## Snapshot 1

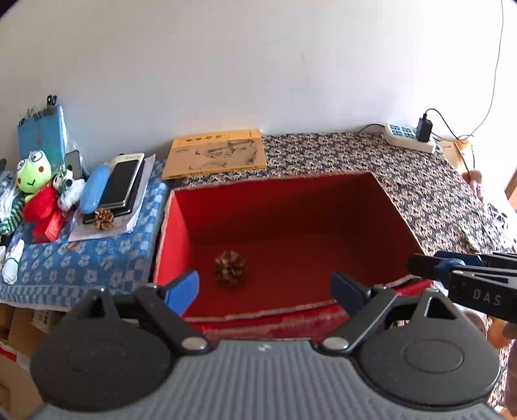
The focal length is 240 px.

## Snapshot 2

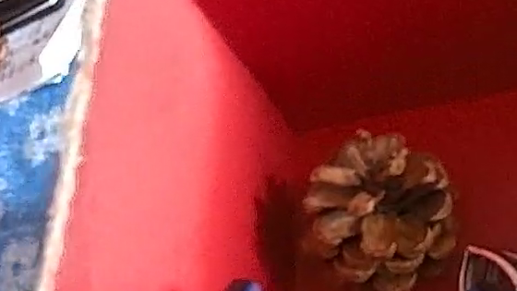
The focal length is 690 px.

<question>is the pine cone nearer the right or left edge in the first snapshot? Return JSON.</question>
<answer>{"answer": "left"}</answer>
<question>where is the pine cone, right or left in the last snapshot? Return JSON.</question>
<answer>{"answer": "right"}</answer>
